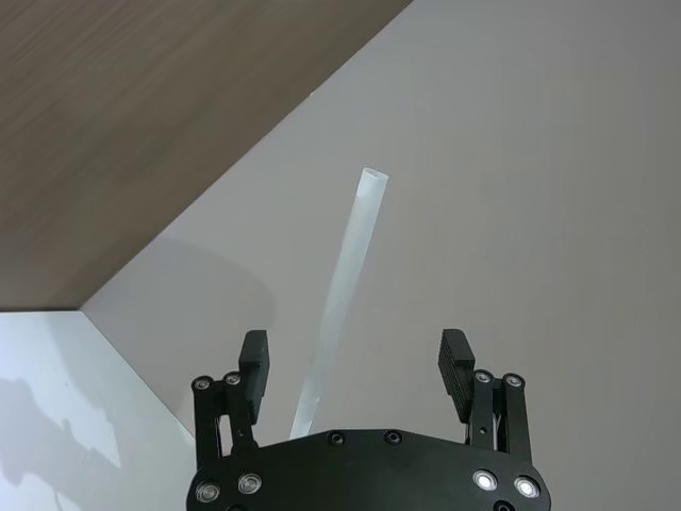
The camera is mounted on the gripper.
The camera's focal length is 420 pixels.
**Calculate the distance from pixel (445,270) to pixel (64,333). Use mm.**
Best guess: 611 millimetres.

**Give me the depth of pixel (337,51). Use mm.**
Depth: 698 millimetres.

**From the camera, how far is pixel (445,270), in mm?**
Looks like 692 millimetres.

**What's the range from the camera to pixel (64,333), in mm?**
Looks like 644 millimetres.

